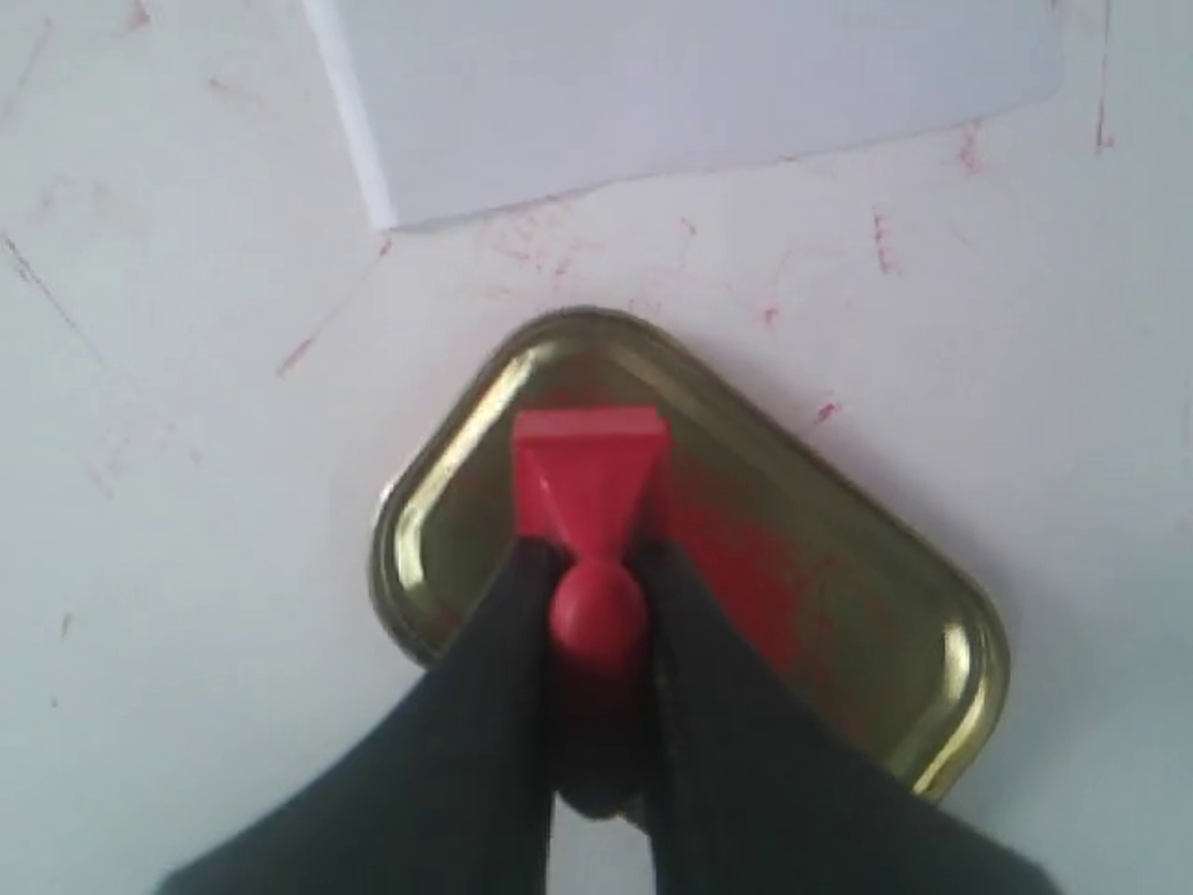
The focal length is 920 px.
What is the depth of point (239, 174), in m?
0.193
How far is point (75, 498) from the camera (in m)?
0.195
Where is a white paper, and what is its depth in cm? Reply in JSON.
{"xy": [478, 103], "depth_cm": 19.4}
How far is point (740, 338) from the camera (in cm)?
20.0
